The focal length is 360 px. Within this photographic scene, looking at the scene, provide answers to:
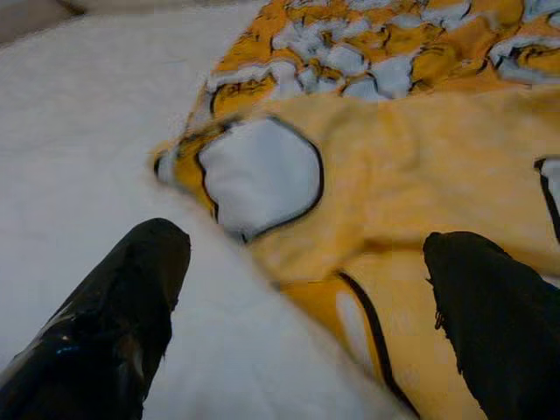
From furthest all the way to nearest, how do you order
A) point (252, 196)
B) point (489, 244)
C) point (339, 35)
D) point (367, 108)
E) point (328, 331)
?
point (339, 35)
point (367, 108)
point (252, 196)
point (328, 331)
point (489, 244)

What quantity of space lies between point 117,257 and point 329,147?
0.260 m

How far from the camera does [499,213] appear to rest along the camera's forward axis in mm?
243

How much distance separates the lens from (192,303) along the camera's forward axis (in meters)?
0.267

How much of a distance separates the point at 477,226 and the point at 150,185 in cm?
30.7

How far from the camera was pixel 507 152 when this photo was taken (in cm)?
29.4

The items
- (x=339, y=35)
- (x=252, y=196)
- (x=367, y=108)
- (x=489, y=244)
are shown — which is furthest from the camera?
(x=339, y=35)

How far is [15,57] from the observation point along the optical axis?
0.882 metres

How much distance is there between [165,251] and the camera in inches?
3.55

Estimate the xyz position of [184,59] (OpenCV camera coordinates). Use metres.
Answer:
(-0.190, -0.294, 0.706)

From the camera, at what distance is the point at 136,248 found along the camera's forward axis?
3.24 inches

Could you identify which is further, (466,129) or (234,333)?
(466,129)

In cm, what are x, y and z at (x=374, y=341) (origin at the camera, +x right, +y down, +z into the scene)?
(5.4, 7.7, 20.1)

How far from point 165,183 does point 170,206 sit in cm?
3.9

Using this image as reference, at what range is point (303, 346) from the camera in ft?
0.757

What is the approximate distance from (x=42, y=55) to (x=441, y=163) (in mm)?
991

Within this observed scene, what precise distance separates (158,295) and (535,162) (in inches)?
12.46

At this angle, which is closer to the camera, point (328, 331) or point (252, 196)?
point (328, 331)

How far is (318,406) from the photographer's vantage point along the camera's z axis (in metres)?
0.216

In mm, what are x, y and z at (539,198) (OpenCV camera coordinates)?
(188, -6, 254)

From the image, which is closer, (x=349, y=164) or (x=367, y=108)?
(x=349, y=164)

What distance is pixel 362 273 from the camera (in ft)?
0.749

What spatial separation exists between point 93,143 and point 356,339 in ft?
1.415
